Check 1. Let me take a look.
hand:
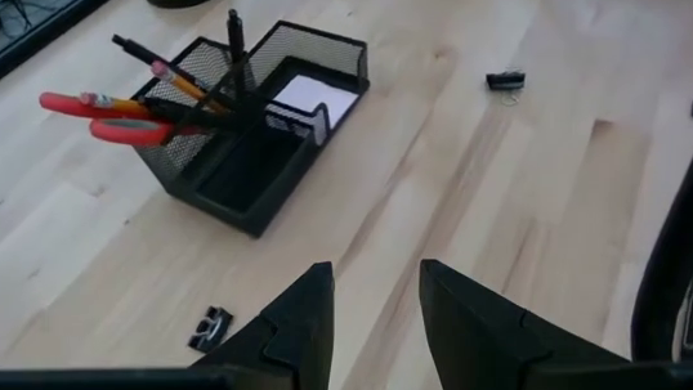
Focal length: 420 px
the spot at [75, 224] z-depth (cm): 36.9
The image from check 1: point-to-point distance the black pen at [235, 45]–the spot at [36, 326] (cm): 27.0
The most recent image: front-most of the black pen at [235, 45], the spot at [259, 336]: spot at [259, 336]
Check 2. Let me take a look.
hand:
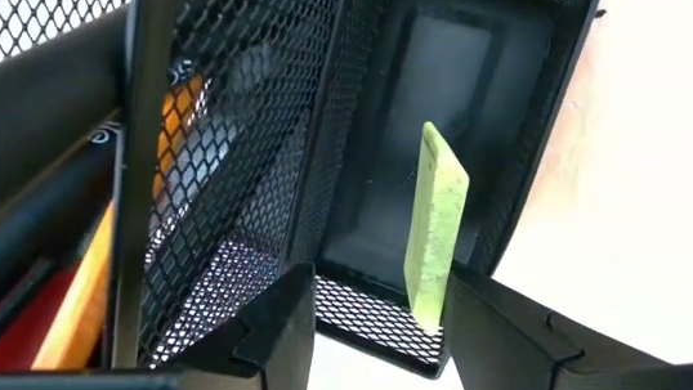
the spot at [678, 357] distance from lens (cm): 12.5
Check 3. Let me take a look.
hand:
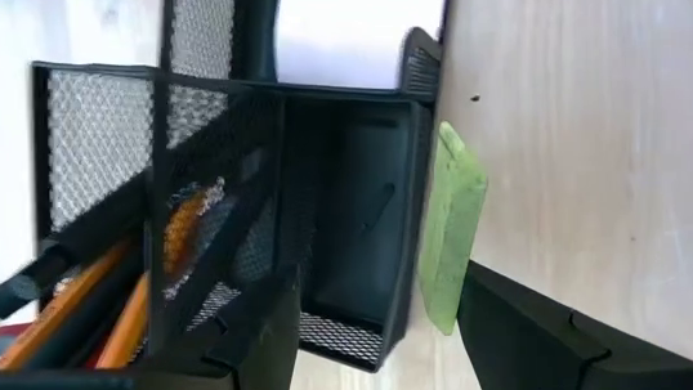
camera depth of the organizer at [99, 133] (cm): 12.0
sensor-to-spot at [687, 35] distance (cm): 13.8
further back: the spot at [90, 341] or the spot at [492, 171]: spot at [492, 171]
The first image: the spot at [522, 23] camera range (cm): 47.9
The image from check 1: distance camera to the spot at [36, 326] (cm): 31.7
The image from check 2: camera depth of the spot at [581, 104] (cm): 11.9
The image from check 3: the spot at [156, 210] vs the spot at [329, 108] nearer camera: spot at [156, 210]
